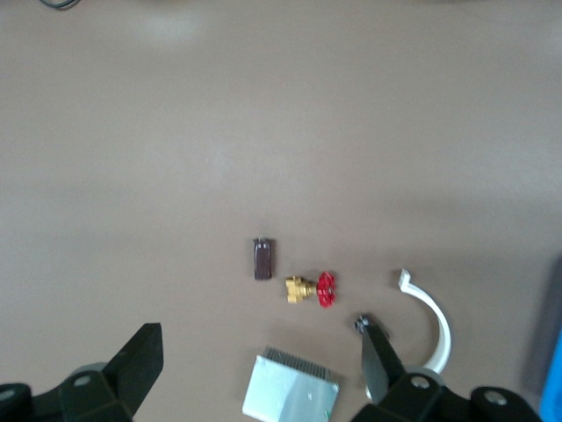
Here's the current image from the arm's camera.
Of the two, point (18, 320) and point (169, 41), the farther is point (18, 320).
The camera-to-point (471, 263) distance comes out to 49.0 centimetres.
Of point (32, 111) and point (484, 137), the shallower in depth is point (484, 137).
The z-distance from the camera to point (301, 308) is 53.8 centimetres.
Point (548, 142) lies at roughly 45.9 centimetres from the camera.
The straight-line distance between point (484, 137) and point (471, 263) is 17.9 centimetres.
